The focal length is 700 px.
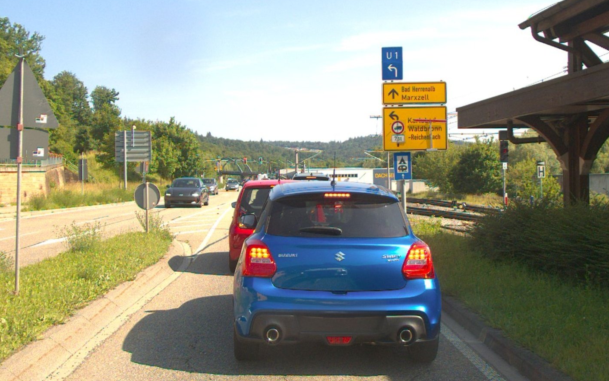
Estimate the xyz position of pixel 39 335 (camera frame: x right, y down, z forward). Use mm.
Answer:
(-2280, 1193, 5948)

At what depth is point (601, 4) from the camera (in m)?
11.5

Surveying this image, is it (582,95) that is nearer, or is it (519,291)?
(519,291)

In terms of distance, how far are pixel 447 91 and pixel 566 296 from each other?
12.1 meters

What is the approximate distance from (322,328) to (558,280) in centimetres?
487

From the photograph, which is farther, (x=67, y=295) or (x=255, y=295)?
(x=67, y=295)

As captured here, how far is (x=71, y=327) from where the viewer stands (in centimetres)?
646

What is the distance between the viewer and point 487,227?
39.0 ft

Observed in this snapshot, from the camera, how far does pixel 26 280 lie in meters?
8.79

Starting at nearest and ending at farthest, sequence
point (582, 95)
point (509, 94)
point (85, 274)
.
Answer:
point (85, 274)
point (582, 95)
point (509, 94)

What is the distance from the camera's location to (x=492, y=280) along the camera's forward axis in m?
8.95

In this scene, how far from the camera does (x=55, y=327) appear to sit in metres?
6.44

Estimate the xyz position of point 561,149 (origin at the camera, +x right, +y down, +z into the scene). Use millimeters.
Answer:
(4856, -744, 13350)

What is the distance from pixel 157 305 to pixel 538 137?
8783mm

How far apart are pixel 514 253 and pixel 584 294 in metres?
3.30

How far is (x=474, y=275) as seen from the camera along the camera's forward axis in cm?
968

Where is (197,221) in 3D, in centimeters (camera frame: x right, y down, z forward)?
(-371, 103, 2417)

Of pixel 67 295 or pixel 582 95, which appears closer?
pixel 67 295

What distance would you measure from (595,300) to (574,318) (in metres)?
1.89

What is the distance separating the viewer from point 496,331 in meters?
6.69

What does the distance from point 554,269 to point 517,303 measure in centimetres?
343

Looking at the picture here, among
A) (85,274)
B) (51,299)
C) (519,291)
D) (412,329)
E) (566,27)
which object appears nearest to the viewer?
(412,329)

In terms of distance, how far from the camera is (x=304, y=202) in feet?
18.9
